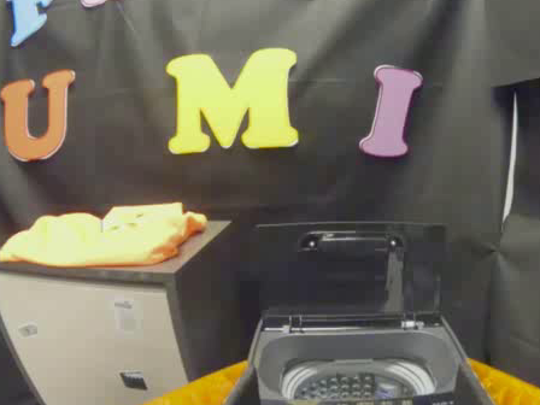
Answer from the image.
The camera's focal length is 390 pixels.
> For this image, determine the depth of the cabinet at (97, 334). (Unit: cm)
52.7
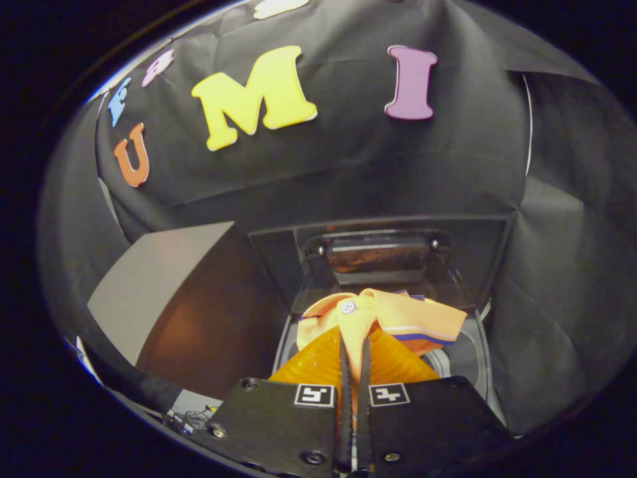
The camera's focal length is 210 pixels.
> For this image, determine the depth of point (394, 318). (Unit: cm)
12.8
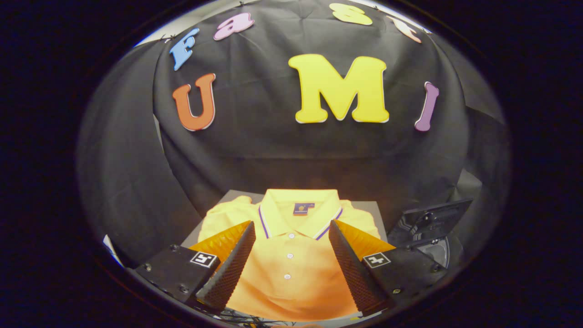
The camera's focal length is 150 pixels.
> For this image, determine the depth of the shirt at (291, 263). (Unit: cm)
15.9
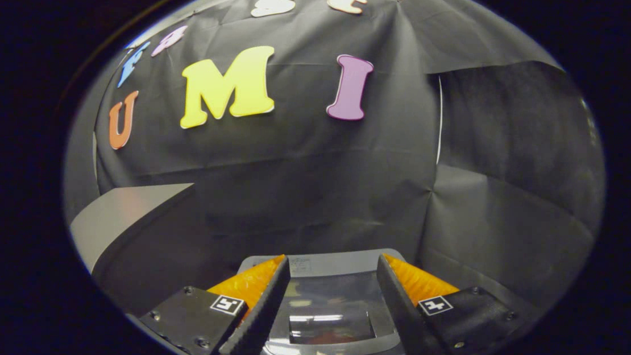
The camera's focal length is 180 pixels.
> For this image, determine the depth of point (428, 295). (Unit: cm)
6.4
